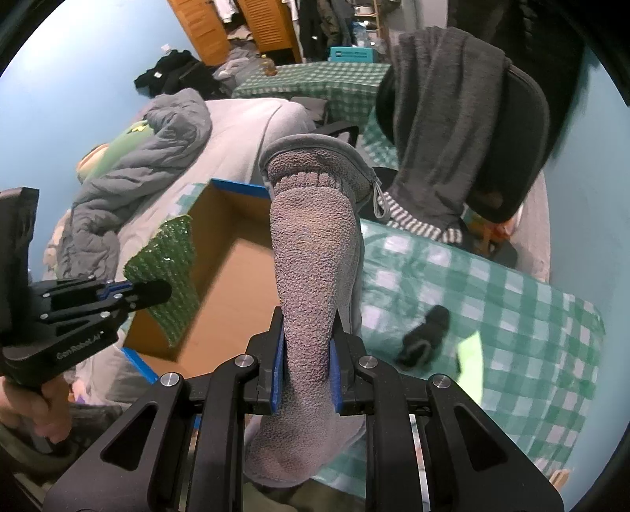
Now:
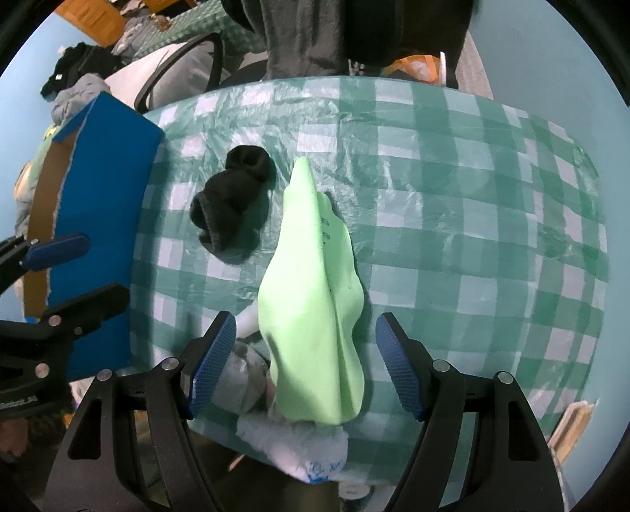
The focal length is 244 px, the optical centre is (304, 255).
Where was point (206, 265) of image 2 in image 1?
hidden
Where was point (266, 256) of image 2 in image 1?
hidden
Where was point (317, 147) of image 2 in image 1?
[472, 315]
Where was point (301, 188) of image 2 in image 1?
[476, 351]
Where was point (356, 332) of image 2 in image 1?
hidden
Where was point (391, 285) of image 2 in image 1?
[489, 399]
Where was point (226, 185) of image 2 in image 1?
[433, 335]
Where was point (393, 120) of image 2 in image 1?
[510, 305]
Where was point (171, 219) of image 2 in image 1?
[362, 333]
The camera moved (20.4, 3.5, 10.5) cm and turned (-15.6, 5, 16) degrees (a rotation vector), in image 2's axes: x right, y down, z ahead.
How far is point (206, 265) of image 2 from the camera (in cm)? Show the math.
Same point in image 1: hidden, so can't triangulate
Depth by eye ≈ 21.0 cm
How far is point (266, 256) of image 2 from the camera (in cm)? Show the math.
Same point in image 1: hidden, so can't triangulate
Depth by eye ≈ 19.6 cm
